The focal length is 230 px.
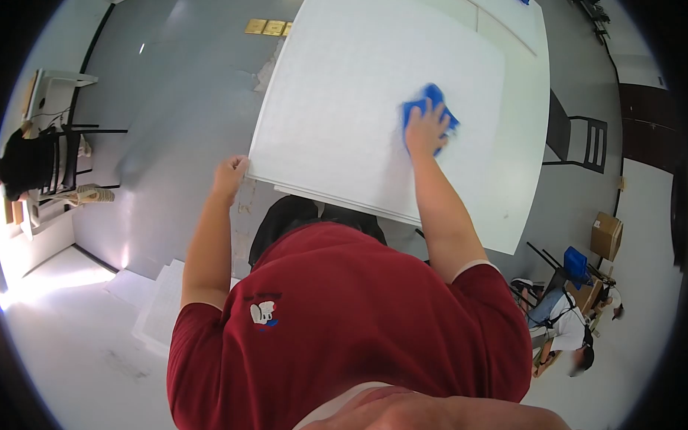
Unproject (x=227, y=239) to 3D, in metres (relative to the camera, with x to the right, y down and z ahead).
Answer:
(-0.213, 0.046, 0.381)

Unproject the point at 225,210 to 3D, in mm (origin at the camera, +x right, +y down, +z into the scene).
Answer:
(-215, -8, 377)

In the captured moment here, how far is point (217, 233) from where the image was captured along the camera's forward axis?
0.347 meters

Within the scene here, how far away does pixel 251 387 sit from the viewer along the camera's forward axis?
5.04 inches

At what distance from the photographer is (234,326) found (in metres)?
0.170

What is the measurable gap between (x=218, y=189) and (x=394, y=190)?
0.368 metres

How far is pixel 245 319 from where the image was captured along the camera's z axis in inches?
6.91

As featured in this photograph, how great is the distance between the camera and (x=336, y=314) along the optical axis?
7.47 inches

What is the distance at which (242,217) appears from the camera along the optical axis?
1199 millimetres

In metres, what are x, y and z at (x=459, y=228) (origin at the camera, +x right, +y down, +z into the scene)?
(0.185, 0.021, 0.331)

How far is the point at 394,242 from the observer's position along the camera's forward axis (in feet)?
3.209

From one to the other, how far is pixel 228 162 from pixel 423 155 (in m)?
0.389

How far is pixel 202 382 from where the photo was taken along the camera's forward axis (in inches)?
4.96

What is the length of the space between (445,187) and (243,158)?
402 millimetres

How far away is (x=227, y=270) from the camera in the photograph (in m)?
0.361
